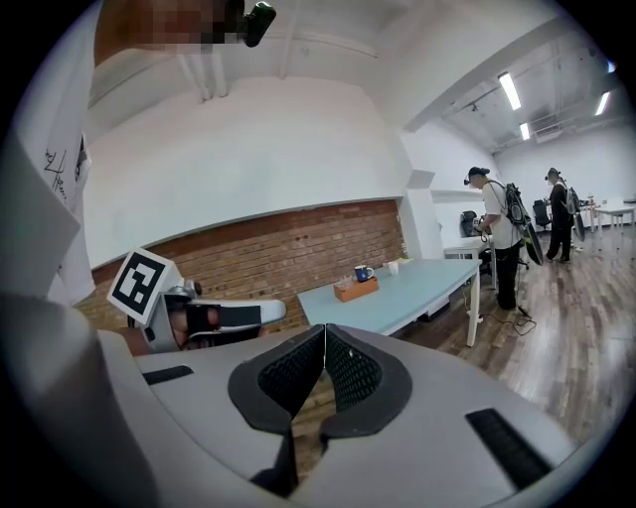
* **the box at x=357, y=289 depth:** 0.83 m
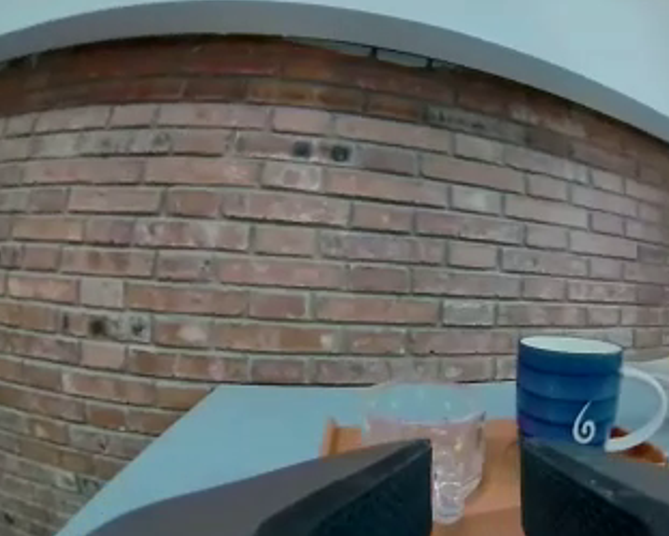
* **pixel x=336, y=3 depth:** 0.51 m
